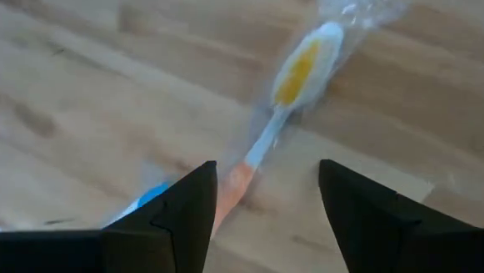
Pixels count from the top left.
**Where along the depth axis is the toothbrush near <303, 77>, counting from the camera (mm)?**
100 mm

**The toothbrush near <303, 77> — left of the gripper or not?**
No

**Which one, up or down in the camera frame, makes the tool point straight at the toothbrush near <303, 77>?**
Up

